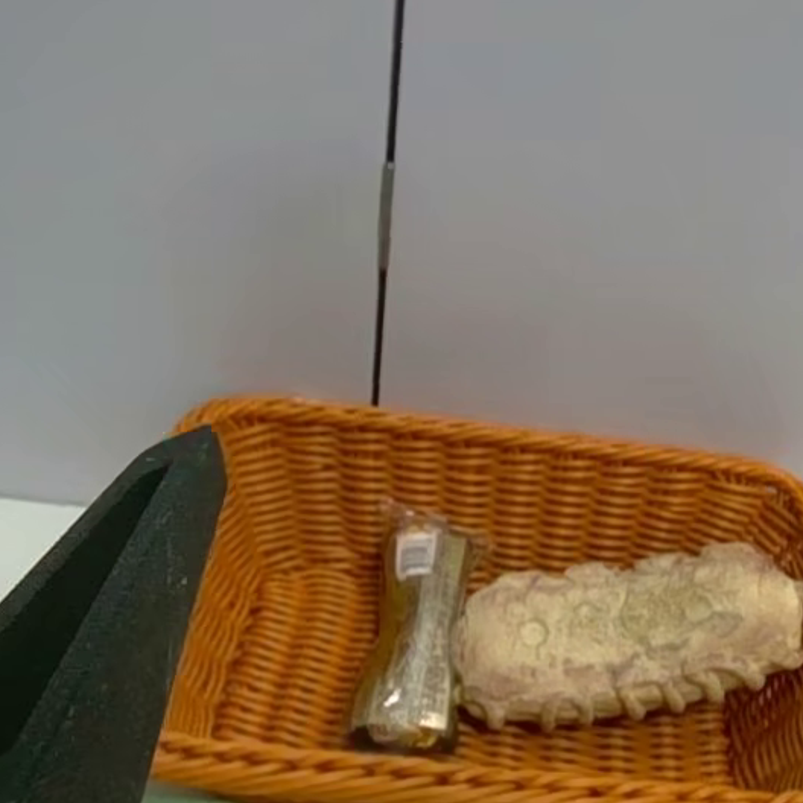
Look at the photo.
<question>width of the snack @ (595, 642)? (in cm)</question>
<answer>6.1 cm</answer>
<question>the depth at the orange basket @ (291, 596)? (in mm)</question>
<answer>466 mm</answer>
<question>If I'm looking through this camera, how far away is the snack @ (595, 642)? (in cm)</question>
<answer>41.1 cm</answer>
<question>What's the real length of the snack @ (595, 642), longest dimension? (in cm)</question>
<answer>14.2 cm</answer>
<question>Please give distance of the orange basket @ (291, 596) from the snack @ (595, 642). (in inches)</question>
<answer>5.9 in</answer>
